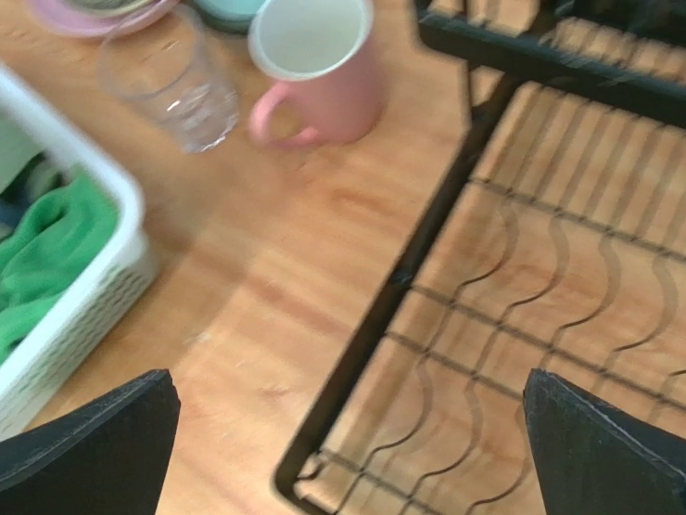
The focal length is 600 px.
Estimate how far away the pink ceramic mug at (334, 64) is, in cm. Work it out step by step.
True size ~ 8.3 cm
Endpoints: (258, 66), (378, 64)
Size in the image = sqrt((378 - 258)**2 + (66 - 64)**2) = 120 px
Depth = focal length * true size / size in the image = 600 * 8.3 / 120 = 41.5 cm
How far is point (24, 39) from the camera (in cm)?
60.0
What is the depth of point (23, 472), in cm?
8.4
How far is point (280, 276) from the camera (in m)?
0.465
